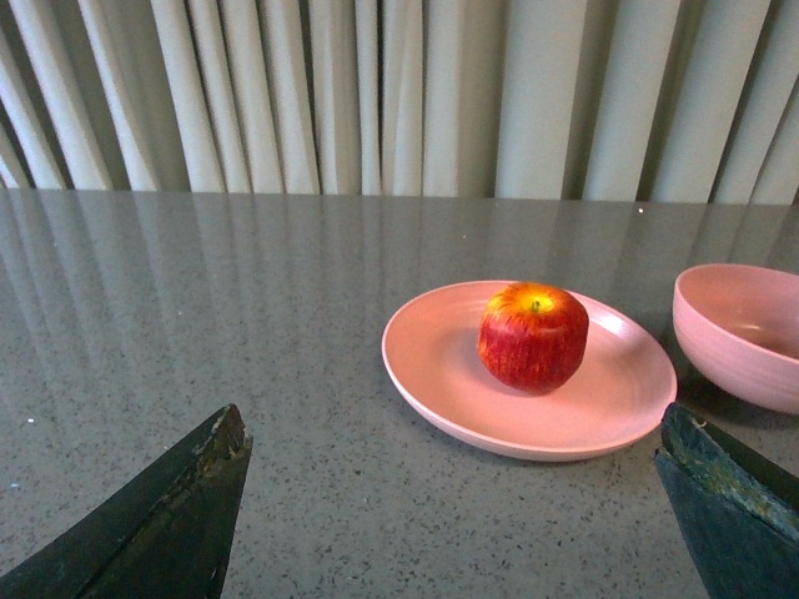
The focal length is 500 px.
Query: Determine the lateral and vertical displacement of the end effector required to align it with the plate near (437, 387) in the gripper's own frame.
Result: 1.8 cm right and 14.9 cm down
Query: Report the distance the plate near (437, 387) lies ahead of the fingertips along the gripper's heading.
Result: 19.0 cm
